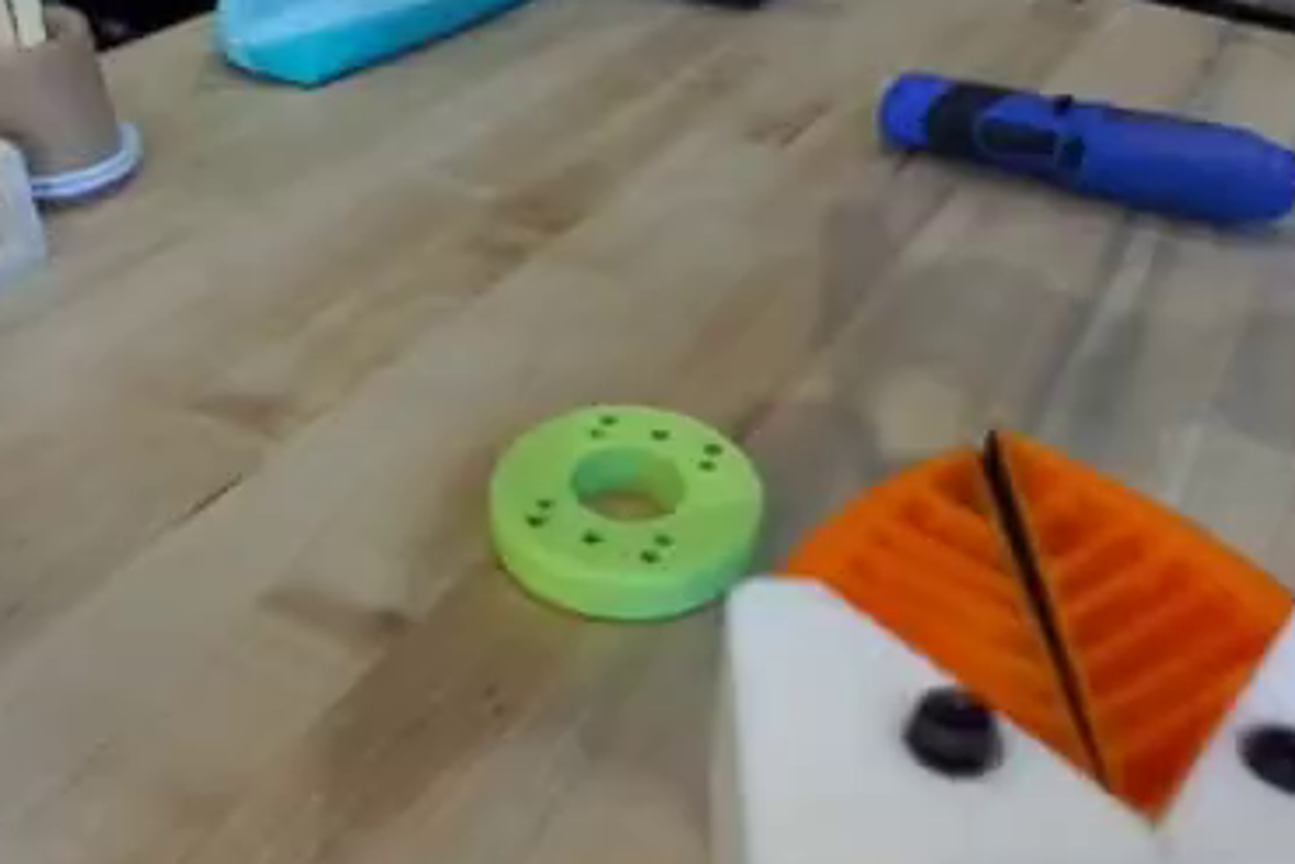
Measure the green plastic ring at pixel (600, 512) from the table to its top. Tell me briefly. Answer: I'd say 20 millimetres.
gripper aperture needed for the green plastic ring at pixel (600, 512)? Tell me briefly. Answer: Around 85 millimetres across.
